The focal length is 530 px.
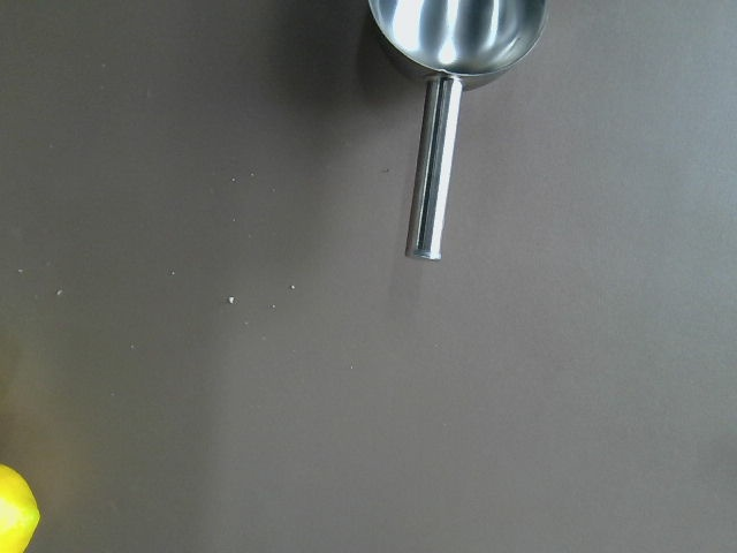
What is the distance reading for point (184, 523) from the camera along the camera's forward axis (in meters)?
0.324

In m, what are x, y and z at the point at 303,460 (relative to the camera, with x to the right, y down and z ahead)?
(-0.041, 0.114, 0.327)

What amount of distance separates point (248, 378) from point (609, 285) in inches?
9.13

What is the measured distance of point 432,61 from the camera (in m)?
0.295

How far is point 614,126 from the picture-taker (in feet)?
1.075

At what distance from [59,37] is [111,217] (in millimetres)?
102

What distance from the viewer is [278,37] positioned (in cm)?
30.5

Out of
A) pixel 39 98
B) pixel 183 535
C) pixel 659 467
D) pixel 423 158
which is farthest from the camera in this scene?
pixel 659 467

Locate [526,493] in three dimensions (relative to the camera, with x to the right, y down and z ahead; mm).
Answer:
(101, 141, 343)

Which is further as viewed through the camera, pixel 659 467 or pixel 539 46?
pixel 659 467

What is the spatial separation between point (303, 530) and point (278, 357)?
111 mm

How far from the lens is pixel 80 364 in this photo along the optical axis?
0.310m

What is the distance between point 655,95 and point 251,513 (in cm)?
35.9

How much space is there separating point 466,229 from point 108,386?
23.2 cm

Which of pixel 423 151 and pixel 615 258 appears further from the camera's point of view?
pixel 615 258

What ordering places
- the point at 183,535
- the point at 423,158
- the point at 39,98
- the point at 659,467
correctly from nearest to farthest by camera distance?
the point at 423,158
the point at 39,98
the point at 183,535
the point at 659,467

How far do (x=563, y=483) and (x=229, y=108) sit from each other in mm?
311

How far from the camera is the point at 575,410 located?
34.1cm

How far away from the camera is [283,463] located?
0.326 meters

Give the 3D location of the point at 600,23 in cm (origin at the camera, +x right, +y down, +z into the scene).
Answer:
(14.0, -15.2, 32.2)

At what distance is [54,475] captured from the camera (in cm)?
31.4

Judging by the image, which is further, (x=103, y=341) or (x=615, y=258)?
(x=615, y=258)

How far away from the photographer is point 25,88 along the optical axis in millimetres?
295
